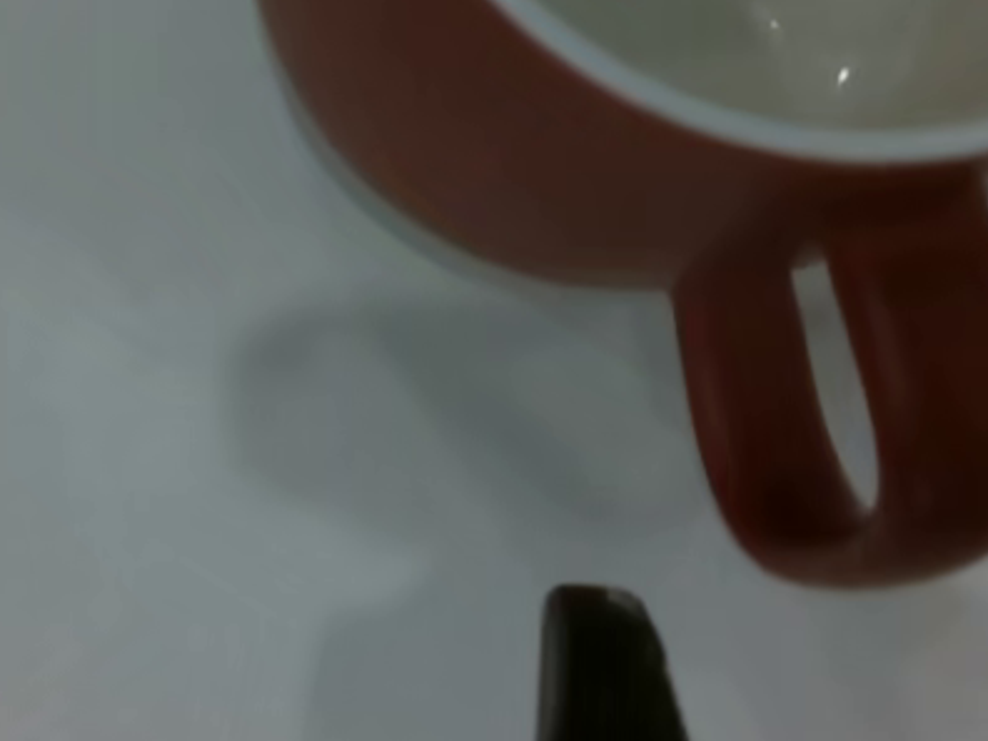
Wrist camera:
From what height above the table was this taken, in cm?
20.7 cm
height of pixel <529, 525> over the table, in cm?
0.0 cm
